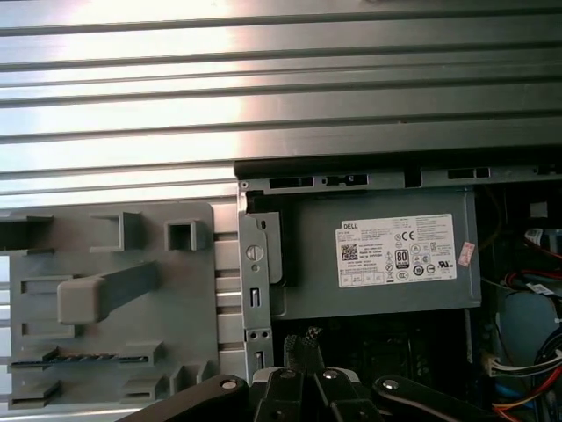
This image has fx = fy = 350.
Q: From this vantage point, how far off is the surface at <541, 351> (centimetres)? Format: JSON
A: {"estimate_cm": 32.9}
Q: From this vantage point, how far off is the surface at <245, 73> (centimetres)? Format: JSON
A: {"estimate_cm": 38.4}
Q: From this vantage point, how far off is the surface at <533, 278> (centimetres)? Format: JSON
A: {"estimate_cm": 31.2}
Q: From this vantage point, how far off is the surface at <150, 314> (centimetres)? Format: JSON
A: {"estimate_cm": 36.9}
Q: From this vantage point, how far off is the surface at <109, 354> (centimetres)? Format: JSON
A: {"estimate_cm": 36.0}
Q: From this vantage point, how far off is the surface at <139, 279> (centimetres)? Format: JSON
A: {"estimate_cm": 32.6}
